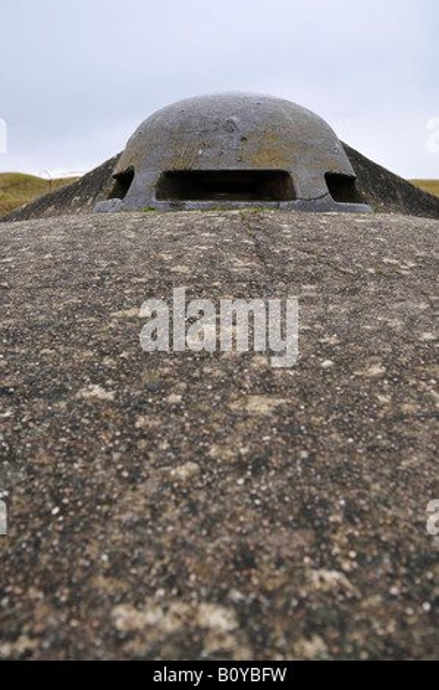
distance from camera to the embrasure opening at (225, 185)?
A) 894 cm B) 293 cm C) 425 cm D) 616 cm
C)

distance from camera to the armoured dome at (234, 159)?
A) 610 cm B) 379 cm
B)

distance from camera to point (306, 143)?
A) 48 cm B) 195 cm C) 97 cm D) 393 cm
D)

